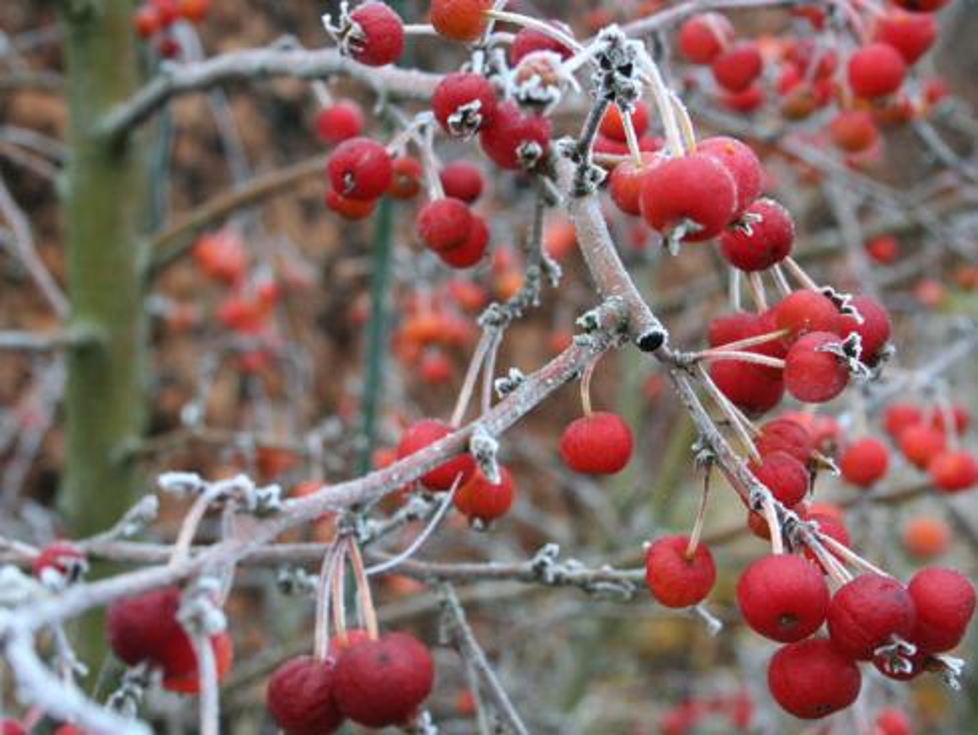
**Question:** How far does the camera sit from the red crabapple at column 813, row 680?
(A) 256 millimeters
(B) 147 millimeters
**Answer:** A

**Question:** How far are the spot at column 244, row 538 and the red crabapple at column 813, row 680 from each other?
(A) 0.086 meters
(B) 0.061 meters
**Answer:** A

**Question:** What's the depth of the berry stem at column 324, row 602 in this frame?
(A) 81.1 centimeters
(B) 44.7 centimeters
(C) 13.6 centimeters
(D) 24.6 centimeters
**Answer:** D

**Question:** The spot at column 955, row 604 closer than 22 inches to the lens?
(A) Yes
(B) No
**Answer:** A

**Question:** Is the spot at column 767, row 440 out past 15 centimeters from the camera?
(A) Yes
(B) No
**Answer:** A

